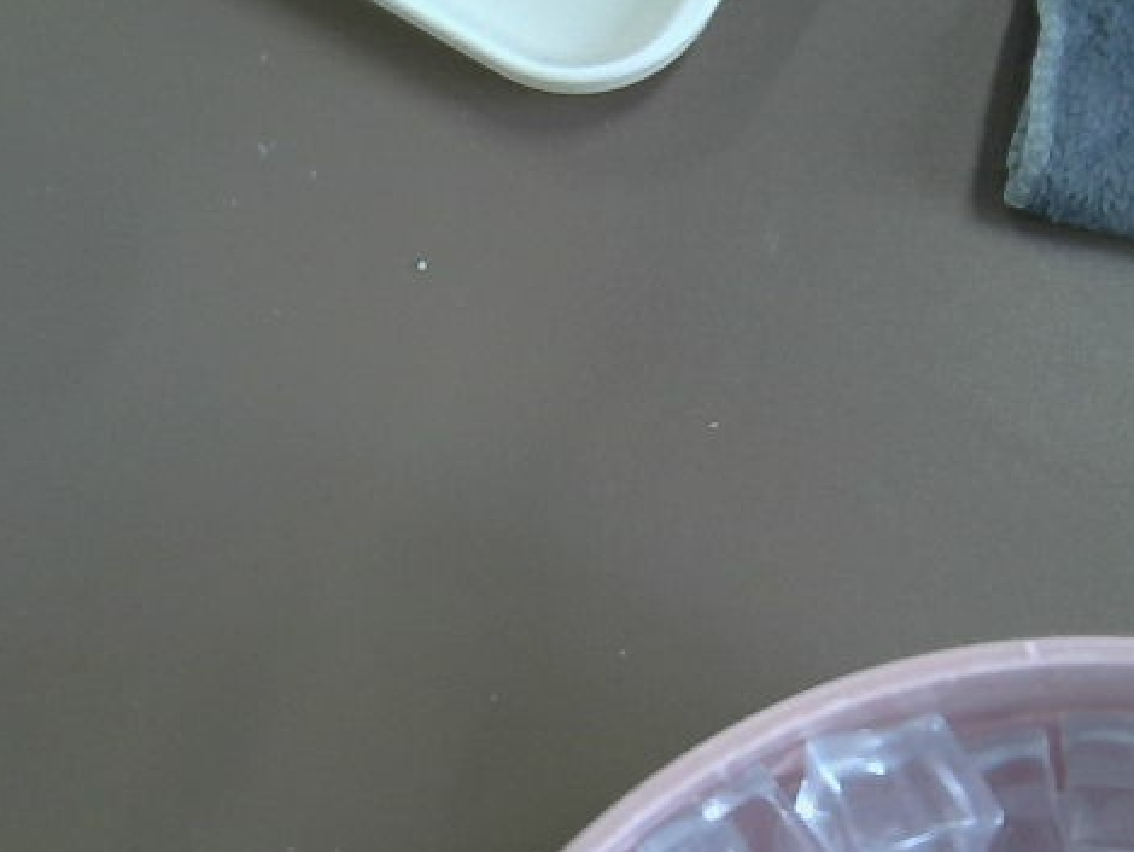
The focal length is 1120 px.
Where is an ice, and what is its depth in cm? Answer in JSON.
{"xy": [903, 817], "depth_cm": 18.4}
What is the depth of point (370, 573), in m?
0.246
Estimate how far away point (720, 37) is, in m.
0.256
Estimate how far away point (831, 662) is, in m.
0.242
